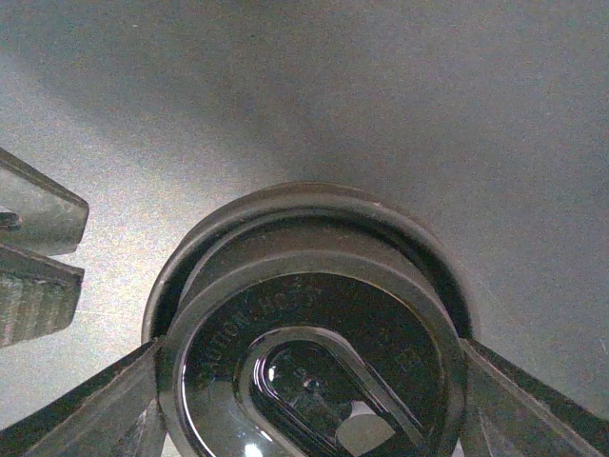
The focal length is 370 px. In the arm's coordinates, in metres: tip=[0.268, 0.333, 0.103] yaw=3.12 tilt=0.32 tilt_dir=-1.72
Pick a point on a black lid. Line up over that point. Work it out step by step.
Black lid: at (314, 314)
Where the gripper would land: (311, 359)
Error right in the image ≈ 0.001 m
Error up in the image ≈ 0.017 m
Image right, in the arm's axes = (cos(yaw), sin(yaw)) = (cos(3.12), sin(3.12)) = (-1.000, 0.022)
Image up, in the arm's axes = (-sin(yaw), cos(yaw)) = (-0.022, -1.000)
Move = error right × image right + error up × image up = 0.001 × (-1.000, 0.022) + 0.017 × (-0.022, -1.000) = (-0.001, -0.017) m
New position = tip + move = (0.268, 0.333) + (-0.001, -0.017) = (0.267, 0.316) m
Length of the move = √((-0.001)² + (-0.017)²) = 0.017 m
Lined up already (within 0.02 m)? 0.017 < 0.02, so yes
